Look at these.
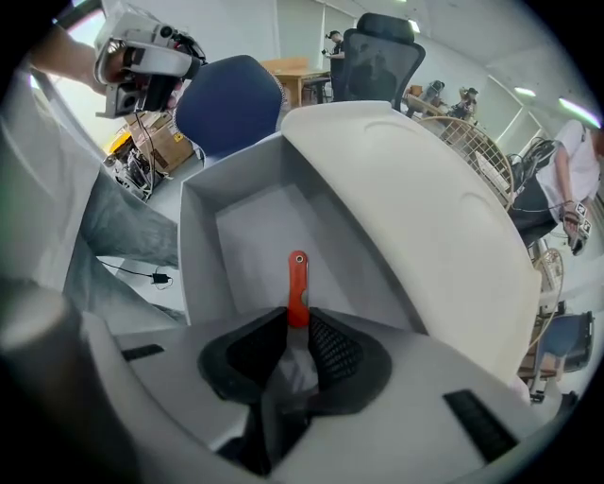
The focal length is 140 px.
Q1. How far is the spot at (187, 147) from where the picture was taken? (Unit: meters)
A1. 1.102

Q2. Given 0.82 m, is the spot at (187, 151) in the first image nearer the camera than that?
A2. No.

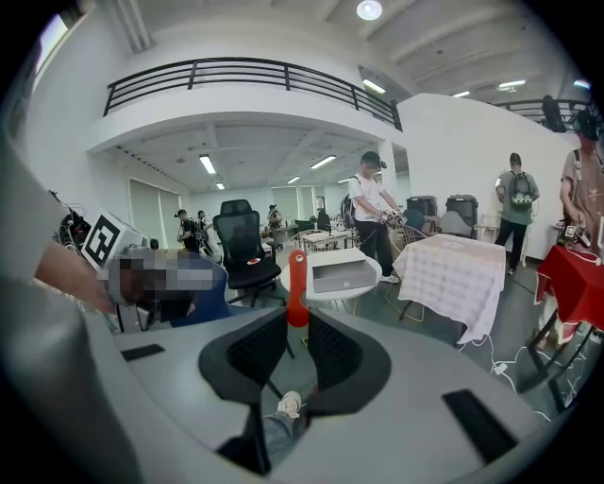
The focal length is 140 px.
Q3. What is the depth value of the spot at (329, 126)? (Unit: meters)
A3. 2.063

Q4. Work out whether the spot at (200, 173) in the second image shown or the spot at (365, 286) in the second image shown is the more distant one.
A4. spot at (200, 173) in the second image shown

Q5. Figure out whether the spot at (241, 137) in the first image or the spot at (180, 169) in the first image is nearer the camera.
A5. spot at (241, 137) in the first image

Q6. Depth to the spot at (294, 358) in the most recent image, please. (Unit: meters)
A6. 0.838

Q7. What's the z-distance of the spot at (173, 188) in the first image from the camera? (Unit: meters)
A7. 1.071

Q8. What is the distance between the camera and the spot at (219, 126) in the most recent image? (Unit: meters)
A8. 1.915

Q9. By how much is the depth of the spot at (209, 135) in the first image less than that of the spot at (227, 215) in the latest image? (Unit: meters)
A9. 0.967

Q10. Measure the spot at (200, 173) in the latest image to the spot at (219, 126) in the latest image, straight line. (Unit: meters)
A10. 2.778

